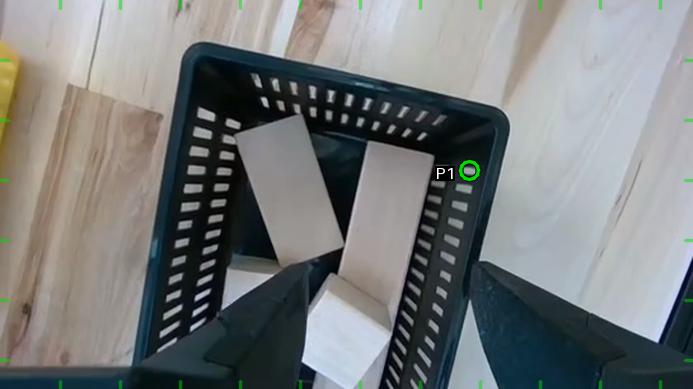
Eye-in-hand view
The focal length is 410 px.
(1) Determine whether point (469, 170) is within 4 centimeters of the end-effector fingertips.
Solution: nope
